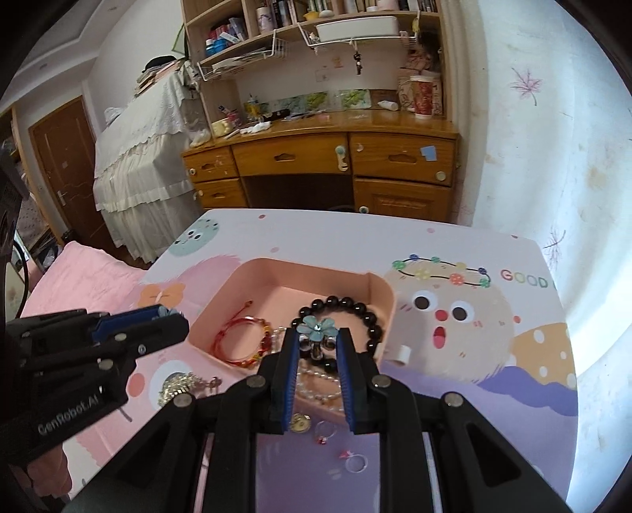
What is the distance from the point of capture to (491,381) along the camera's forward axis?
0.545 feet

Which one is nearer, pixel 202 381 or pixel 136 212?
pixel 202 381

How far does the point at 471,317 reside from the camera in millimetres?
220

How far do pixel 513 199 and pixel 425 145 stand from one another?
15.53 inches

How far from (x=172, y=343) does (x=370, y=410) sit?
0.116 meters

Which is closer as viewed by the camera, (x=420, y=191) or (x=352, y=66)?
(x=420, y=191)

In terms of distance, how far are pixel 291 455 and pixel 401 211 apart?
80.7 cm

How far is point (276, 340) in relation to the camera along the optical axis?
240 mm

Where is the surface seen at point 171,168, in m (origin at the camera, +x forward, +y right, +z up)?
(1.039, -0.782, 0.554)

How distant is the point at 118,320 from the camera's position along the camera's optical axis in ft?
0.355

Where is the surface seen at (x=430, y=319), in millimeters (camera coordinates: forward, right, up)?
(231, 119, -50)

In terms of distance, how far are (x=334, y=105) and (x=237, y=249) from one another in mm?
1115

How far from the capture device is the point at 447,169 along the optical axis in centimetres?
62.4

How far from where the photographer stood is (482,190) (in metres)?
0.354

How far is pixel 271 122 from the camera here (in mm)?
954

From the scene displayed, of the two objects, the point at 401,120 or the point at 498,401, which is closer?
the point at 498,401

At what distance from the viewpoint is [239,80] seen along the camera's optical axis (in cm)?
106.9
